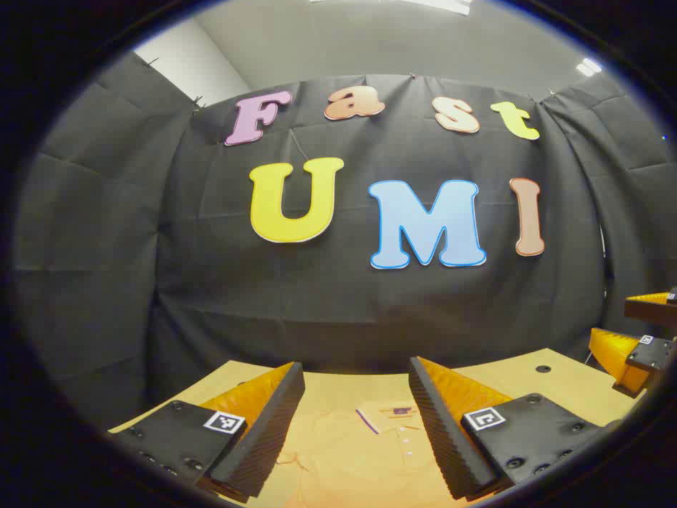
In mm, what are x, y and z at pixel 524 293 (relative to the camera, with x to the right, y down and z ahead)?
(660, 156, 610)

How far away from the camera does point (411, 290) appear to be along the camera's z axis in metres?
0.668

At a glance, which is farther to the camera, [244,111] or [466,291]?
[244,111]

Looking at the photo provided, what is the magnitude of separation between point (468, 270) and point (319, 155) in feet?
2.275

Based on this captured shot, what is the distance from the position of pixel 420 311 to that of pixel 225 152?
3.475 ft

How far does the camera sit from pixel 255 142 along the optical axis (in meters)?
0.832

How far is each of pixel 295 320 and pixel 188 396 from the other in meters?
0.454

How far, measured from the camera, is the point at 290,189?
2.585 ft

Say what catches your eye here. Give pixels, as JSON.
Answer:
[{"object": "flat orange cloth shirt", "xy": [340, 455]}]

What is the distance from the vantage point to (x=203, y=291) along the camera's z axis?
0.766 meters

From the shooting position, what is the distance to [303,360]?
0.687 meters

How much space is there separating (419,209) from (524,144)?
0.704m

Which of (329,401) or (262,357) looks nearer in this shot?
(329,401)

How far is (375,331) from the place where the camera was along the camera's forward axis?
0.670 metres

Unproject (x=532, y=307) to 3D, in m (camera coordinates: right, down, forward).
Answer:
(0.705, 0.221, 0.599)

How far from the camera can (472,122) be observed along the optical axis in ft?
2.281

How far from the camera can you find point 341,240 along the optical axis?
72.6 centimetres

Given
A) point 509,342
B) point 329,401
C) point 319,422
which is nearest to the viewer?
point 319,422
